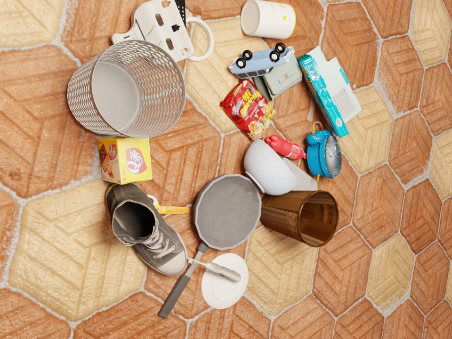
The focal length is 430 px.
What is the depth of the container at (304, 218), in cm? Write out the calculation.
Edge pixels: (259, 218), (338, 218)
Physical size ≈ 19.3 cm
Apparent size = 338 − 259 = 79 px
Depth = focal length × physical size / apparent size = 430 × 19.3 / 79 = 105.1 cm
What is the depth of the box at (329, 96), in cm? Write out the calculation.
Edge pixels: (308, 52), (349, 133)
Physical size ≈ 24.1 cm
Apparent size = √((349 − 308)² + (133 − 52)²) = 91 px
Depth = focal length × physical size / apparent size = 430 × 24.1 / 91 = 113.9 cm
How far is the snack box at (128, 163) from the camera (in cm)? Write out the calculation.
Edge pixels: (99, 160), (150, 160)
Physical size ≈ 9.7 cm
Apparent size = 150 − 99 = 51 px
Depth = focal length × physical size / apparent size = 430 × 9.7 / 51 = 81.8 cm
